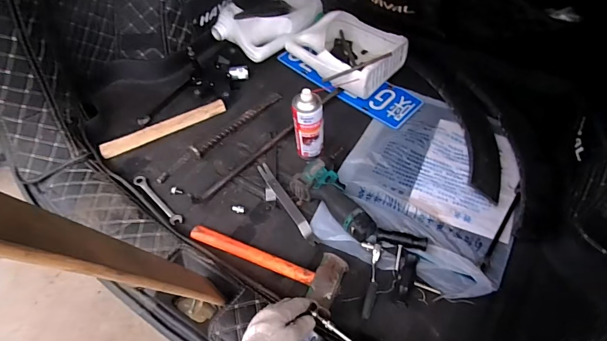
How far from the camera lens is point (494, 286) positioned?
64.8cm

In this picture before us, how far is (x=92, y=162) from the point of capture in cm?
85.1

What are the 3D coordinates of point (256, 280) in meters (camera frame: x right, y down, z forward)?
(-0.090, 0.213, 0.719)

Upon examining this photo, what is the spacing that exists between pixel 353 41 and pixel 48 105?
2.640 ft

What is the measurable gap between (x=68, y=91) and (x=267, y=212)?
527 millimetres

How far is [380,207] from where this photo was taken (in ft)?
2.569

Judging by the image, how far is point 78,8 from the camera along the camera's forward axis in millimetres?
894

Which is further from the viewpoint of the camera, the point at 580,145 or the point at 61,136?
the point at 61,136

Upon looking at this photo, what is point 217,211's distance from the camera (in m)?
0.817

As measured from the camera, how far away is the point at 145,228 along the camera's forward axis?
2.452ft

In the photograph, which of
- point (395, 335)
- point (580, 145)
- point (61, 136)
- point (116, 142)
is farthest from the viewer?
point (116, 142)

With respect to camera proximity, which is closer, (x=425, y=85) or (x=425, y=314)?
(x=425, y=314)

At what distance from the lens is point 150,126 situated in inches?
38.00

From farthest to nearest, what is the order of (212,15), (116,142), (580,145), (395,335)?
1. (212,15)
2. (116,142)
3. (580,145)
4. (395,335)

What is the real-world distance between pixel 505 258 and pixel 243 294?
49.7 centimetres

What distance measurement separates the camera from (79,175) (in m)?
0.827

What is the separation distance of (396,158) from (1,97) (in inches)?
32.93

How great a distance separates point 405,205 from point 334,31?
2.132 feet

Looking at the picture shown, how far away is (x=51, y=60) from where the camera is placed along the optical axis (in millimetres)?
802

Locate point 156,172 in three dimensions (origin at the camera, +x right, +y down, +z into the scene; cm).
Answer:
(-34.6, 0.4, 89.2)

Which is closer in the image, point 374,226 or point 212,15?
point 374,226

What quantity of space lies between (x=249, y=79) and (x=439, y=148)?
21.80 inches

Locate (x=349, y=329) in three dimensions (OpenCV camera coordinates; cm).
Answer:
(8.1, 27.7, 63.6)
